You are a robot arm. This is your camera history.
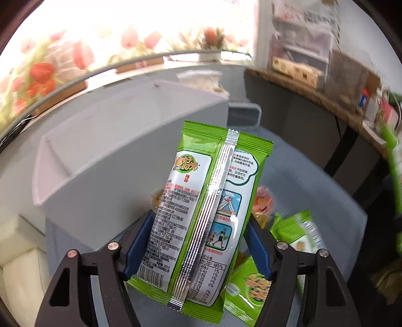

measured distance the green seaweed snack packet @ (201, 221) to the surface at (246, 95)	79.7 cm.
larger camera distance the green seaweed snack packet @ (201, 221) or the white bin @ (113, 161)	The white bin.
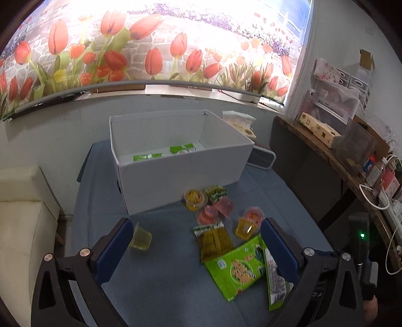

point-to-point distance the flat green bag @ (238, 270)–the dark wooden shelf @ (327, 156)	59.4 cm.
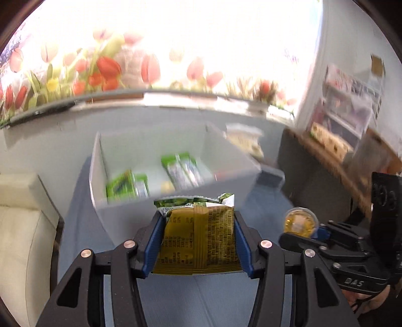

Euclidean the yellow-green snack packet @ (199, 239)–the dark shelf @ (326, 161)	64.0 cm.
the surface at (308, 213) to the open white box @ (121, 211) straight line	22.4 cm.
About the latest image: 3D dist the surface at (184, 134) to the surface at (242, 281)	35.5 cm.
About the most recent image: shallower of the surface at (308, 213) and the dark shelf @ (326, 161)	The surface at (308, 213).
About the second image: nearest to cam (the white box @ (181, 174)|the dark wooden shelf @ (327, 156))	The white box.
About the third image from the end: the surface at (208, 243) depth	8.7 cm.
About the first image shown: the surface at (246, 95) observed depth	71.0 cm.
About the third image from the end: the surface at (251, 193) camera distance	9.8 cm.
